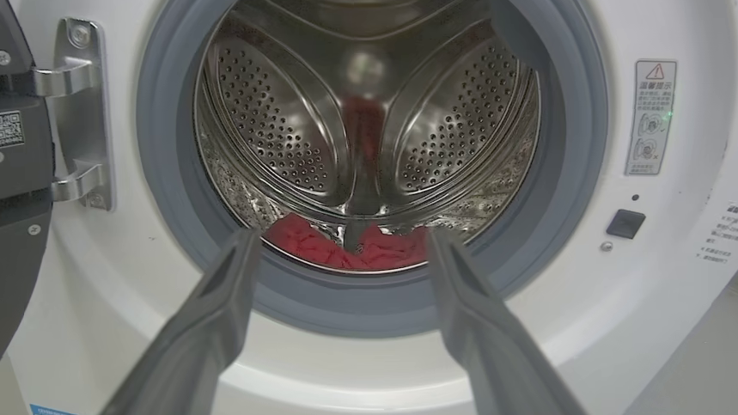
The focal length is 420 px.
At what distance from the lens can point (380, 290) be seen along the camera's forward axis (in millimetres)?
434

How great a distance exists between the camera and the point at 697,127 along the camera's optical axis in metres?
0.300

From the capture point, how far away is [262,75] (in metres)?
0.674

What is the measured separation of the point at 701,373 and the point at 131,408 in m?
1.231

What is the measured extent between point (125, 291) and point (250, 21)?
1.411ft

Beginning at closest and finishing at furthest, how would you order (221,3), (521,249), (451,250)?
(451,250) → (221,3) → (521,249)

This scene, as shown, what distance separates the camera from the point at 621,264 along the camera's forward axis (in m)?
0.359

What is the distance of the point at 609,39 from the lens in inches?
10.94

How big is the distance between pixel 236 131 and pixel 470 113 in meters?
0.392

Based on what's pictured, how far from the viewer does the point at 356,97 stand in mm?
682

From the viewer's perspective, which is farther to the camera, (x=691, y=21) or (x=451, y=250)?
(x=691, y=21)

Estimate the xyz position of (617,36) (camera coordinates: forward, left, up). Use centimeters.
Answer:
(27.7, -15.9, 11.0)

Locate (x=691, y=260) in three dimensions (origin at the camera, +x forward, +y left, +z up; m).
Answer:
(0.335, -0.251, -0.042)

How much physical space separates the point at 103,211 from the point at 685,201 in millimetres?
455

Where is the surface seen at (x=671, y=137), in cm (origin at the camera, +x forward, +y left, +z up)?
(30.8, -21.5, 5.0)

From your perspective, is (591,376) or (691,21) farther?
(591,376)

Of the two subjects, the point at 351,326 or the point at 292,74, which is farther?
the point at 292,74

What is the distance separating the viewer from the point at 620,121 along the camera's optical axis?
0.304m

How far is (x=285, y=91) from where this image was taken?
2.245ft

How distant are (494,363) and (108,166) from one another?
0.336 meters

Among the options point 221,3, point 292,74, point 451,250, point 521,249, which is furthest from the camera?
point 292,74

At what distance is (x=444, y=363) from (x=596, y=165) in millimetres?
231

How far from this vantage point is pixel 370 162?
74.4 cm
